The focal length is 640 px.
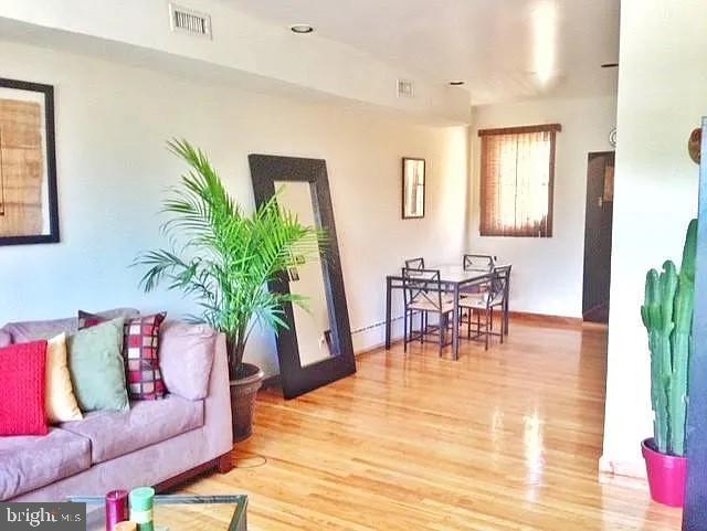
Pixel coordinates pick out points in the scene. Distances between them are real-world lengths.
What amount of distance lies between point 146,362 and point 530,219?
5267 mm

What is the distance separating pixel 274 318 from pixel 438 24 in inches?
82.6

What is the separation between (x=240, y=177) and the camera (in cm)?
450

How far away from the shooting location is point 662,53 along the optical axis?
9.91 ft

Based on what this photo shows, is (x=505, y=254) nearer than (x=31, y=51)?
No

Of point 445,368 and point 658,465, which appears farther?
point 445,368

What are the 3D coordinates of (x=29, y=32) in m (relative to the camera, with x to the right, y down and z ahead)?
(-1.48, -1.07, 2.93)

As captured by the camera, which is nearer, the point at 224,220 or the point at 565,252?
the point at 224,220

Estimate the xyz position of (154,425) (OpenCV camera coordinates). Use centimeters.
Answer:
(-90, 72, 288)

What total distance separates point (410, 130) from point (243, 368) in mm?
3477

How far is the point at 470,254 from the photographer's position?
7648 mm

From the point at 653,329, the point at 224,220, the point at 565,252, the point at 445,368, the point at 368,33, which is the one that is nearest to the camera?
the point at 653,329

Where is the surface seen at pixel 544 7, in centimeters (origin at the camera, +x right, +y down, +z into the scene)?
(108, -147, 364)

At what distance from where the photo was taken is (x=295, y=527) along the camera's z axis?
2.76 metres

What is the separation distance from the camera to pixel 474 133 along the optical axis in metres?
7.59

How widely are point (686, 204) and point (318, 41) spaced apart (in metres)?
2.57

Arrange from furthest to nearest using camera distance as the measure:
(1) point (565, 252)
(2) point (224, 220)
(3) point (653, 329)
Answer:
(1) point (565, 252), (2) point (224, 220), (3) point (653, 329)

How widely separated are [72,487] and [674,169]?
3009 millimetres

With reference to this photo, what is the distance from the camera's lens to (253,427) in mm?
3900

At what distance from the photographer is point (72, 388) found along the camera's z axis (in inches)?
111

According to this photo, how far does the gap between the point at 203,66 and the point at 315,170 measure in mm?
1533

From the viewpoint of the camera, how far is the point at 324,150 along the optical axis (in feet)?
17.2

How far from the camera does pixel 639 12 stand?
9.97ft
